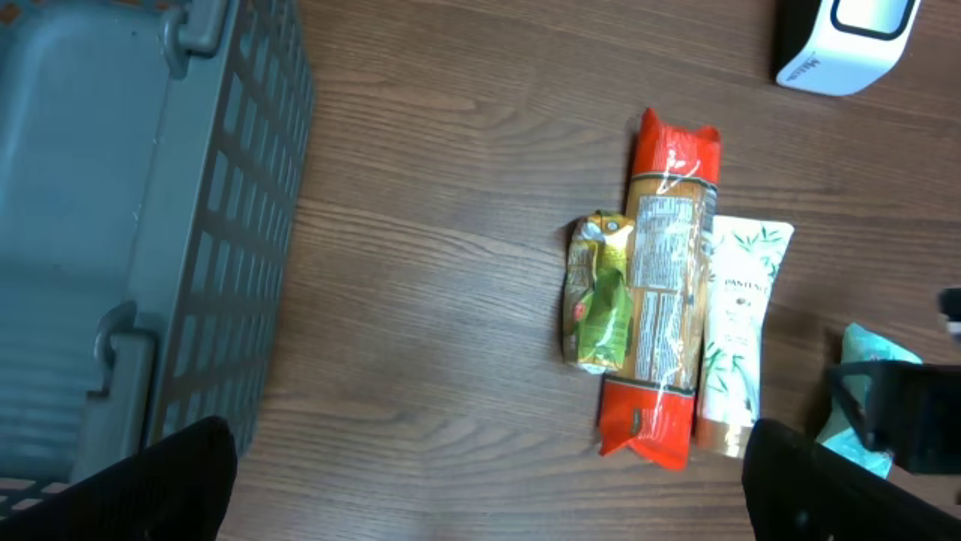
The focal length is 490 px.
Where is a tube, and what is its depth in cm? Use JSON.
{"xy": [748, 239], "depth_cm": 44.2}
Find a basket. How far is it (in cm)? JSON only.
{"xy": [195, 230], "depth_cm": 17.9}
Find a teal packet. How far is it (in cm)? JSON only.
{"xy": [865, 346], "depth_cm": 43.6}
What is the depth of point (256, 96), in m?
0.235
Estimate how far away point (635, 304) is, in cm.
41.5
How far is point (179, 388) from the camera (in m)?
0.194
